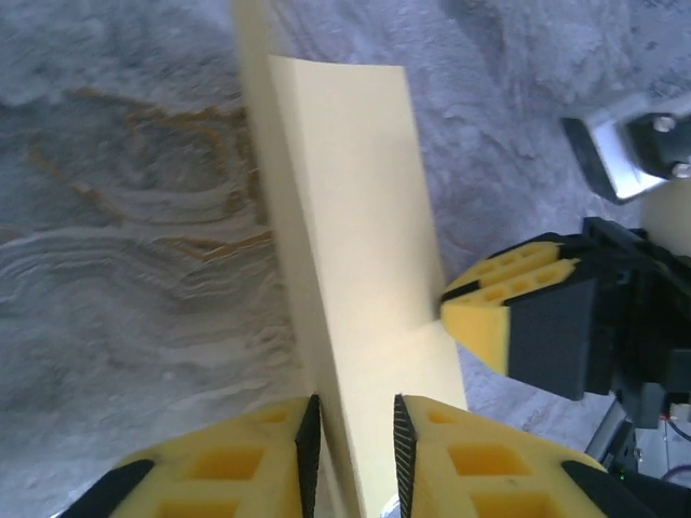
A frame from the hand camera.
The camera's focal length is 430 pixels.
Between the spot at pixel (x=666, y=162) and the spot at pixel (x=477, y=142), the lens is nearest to the spot at pixel (x=666, y=162).
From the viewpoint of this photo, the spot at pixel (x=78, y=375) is 10.7 cm away.
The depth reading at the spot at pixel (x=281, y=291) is 15.2 cm.
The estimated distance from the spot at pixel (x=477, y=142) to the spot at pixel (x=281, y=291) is 16.5 cm.
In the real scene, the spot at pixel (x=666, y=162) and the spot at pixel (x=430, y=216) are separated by 9.9 cm, point to point.
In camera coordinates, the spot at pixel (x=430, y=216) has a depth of 21.7 cm.
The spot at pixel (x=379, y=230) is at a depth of 18.9 cm.
